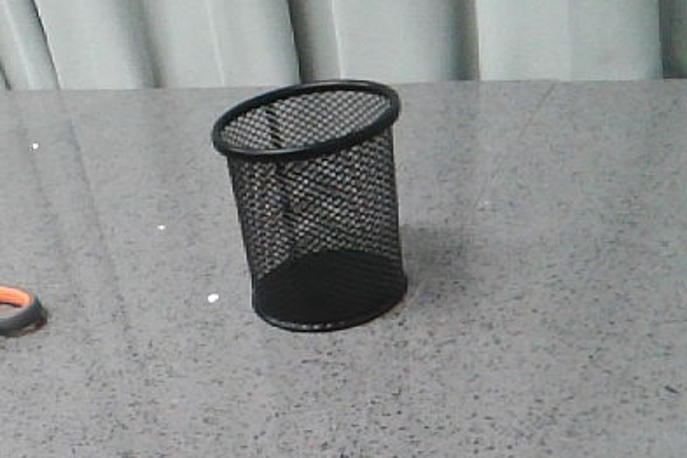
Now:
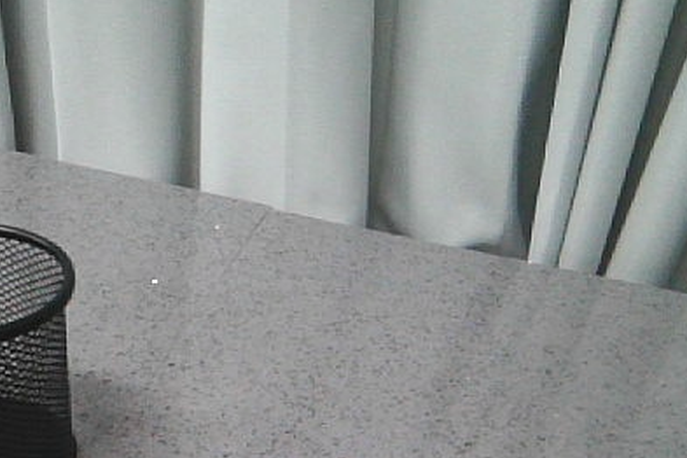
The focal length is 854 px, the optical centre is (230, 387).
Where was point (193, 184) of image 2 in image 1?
[473, 78]
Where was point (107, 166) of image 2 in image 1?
[388, 79]
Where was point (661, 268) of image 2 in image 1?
out of view
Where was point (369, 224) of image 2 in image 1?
[666, 76]
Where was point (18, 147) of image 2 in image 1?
hidden
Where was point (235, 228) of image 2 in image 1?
[522, 101]
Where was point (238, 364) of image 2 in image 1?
[548, 200]
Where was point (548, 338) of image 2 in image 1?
out of view
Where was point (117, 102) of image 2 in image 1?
[394, 13]
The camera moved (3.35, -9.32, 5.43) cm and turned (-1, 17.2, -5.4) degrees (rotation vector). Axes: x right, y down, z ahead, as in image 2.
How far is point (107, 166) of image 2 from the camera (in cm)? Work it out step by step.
Match in image 1: (388, 79)
Lens distortion: small
Corrected for the turn = (388, 79) rotated by (1, -17.2, 5.4) degrees = (159, 71)
Disparity in y = 71 - 166 = -95 px
Pixels from centre = 71 - 387 = -316 px
Depth = (focal length × move down - pixels from centre × move ahead) / disparity = (854 × (-9.32) - (-316) × 5.43) / (-95) = (-7959.28 - (-1715.88)) / (-95) = -6243.4 / (-95) = 65.7 cm
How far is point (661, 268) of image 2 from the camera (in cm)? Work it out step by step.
Match in image 1: out of view, so can't triangulate
Depth ≈ 60.0 cm
